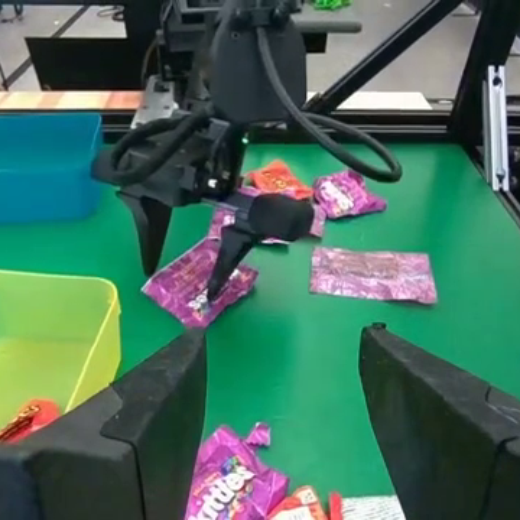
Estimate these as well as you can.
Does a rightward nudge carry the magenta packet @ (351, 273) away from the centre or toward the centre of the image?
away from the centre
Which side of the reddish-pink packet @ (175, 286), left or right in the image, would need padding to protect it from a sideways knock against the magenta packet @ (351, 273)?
right
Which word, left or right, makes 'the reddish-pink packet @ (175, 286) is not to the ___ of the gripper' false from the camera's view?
left
